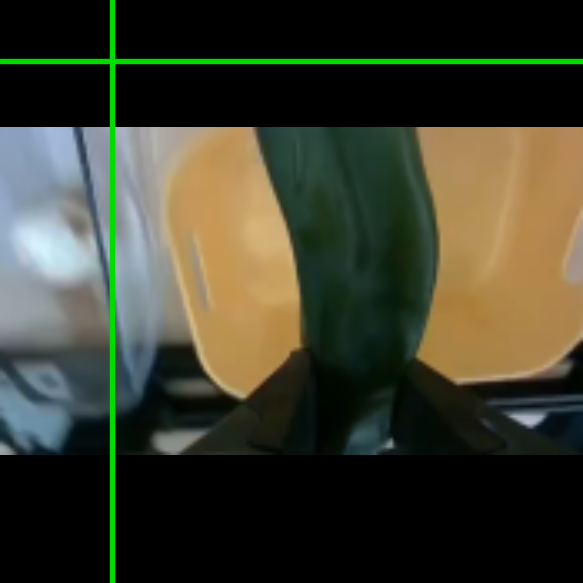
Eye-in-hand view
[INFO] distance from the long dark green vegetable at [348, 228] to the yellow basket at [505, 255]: 22.4 cm.
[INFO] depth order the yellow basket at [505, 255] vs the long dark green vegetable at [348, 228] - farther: The yellow basket.
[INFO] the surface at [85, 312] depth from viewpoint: 29.1 cm.
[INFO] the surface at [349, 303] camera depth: 8.9 cm.
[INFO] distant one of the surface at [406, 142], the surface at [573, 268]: The surface at [573, 268].
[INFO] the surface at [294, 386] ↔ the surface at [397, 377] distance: 2.4 cm.
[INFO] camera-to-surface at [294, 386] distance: 8.3 cm.
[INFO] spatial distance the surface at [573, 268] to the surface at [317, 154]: 20.1 cm.
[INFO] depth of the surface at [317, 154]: 8.0 cm.
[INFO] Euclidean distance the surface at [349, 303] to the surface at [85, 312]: 25.2 cm.
